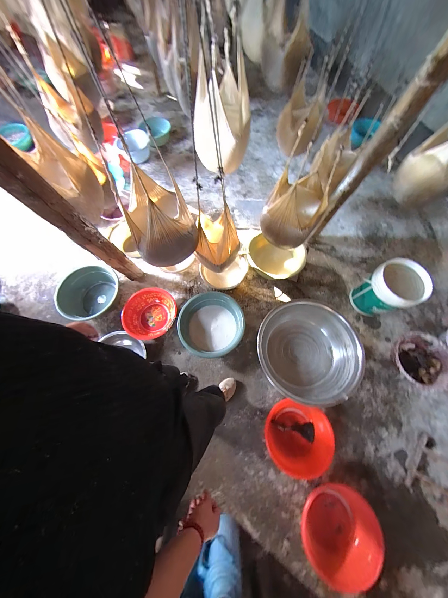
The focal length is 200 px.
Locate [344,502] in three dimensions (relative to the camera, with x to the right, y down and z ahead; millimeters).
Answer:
(643, 1086, 1064)

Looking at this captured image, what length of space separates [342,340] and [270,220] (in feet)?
2.97

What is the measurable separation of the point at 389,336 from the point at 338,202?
1.02m

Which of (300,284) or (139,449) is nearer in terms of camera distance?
(139,449)

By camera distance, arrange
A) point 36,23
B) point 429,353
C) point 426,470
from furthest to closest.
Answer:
point 36,23, point 429,353, point 426,470

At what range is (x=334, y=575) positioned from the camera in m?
0.95

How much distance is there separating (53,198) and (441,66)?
1468mm

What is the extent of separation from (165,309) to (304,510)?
1492 millimetres

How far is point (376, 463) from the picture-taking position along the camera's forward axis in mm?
1172

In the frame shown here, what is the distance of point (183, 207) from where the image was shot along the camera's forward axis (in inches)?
37.04

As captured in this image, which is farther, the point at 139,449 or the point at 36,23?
the point at 36,23

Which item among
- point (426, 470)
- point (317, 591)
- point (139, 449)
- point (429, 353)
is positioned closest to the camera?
point (139, 449)

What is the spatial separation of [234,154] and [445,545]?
264.7 cm

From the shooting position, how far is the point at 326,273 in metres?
1.64

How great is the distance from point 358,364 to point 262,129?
171.1 cm

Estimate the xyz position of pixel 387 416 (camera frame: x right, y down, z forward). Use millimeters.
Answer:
(1056, 754, 1286)

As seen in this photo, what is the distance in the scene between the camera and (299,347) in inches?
57.51

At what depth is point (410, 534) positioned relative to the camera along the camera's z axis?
1146mm

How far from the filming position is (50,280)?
5.722 feet

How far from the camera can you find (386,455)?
1.19 metres

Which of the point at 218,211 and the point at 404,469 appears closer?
the point at 404,469

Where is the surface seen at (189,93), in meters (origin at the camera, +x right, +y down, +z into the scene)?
(-0.220, -1.304, 1.269)

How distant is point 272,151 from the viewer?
1.58 meters
